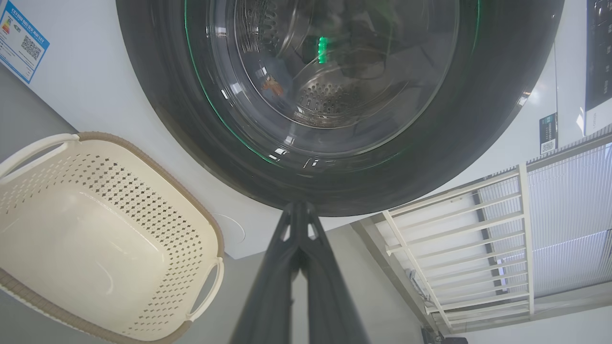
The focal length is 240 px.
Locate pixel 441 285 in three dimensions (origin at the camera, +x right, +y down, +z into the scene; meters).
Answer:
(0.832, 0.727, 1.410)

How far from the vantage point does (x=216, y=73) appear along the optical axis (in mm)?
290

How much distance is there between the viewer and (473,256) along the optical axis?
4.107 feet

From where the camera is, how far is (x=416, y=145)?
1.027ft

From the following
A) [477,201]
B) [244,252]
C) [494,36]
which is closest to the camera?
[494,36]

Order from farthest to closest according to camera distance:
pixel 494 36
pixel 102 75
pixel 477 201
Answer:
pixel 477 201, pixel 102 75, pixel 494 36

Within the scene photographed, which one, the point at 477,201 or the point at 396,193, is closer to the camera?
the point at 396,193

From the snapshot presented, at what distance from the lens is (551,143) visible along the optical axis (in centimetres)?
32.2

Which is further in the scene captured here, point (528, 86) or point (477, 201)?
point (477, 201)

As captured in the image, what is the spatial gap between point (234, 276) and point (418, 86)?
55.2 centimetres

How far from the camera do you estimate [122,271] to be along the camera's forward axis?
378 millimetres

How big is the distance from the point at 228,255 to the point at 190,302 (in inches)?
8.86

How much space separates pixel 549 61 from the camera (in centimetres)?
26.1

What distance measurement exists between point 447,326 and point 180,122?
2111 mm

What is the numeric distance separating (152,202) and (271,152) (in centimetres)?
23.8

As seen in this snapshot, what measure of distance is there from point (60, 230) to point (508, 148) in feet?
2.223

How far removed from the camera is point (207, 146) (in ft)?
1.069

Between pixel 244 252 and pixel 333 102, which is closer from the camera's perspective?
pixel 333 102

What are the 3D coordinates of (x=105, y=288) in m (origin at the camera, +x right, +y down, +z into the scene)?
(-0.310, 0.187, 0.348)

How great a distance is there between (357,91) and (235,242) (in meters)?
0.418

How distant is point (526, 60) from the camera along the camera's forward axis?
23.2cm

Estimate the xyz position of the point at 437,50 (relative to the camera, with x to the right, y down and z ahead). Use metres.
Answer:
(0.154, -0.137, 0.268)

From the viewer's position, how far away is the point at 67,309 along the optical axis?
296 mm
